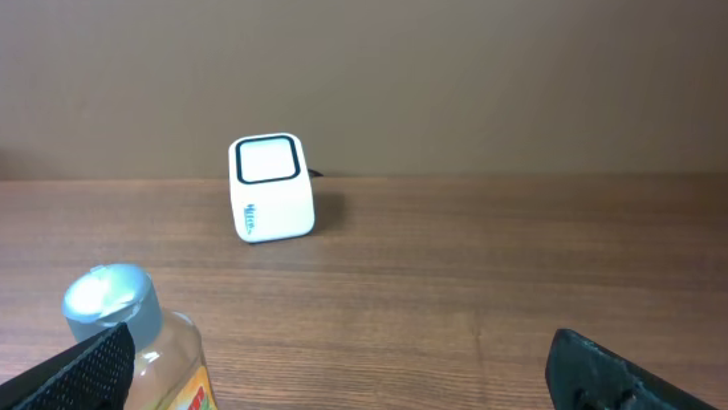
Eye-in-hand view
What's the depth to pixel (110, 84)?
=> About 59.3 cm from the camera.
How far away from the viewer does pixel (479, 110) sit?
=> I'd estimate 58.0 cm.
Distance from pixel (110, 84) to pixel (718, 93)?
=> Roughly 80.6 cm in a straight line.
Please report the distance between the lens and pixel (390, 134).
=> Pixel (390, 134) sits about 60.5 cm away.
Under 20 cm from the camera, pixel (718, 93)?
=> no
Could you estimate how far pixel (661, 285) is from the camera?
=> Somewhere near 40.4 cm.
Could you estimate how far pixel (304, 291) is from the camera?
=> Roughly 40.7 cm.
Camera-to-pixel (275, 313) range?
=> The depth is 38.2 cm.
